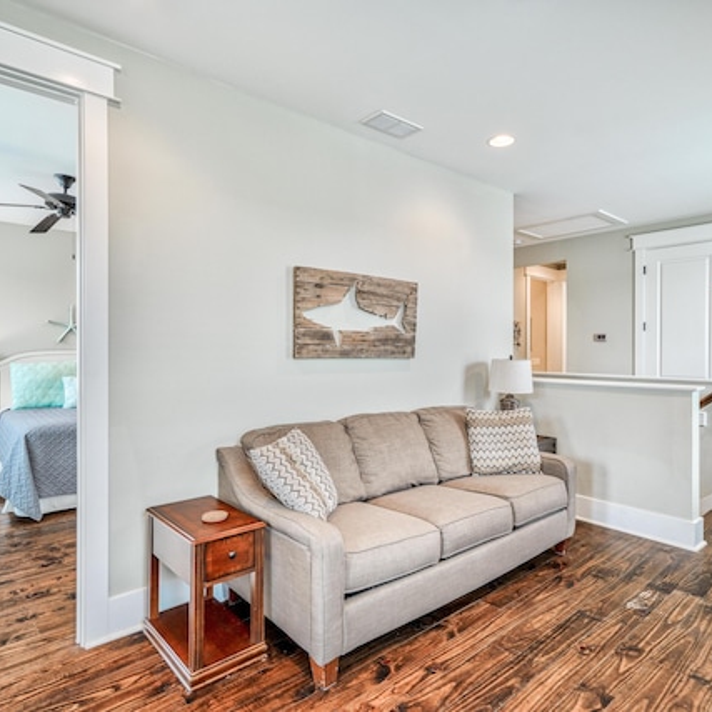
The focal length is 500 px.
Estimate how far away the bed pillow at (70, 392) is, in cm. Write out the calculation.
Edge pixels: (69, 376), (71, 408)
Real size ≈ 33.6 cm
Size in the image = sqrt((71 - 69)^2 + (408 - 376)^2) = 32 px
Distance from the camera = focal length * real size / size in the image = 500 * 33.6 / 32 = 525.0 cm
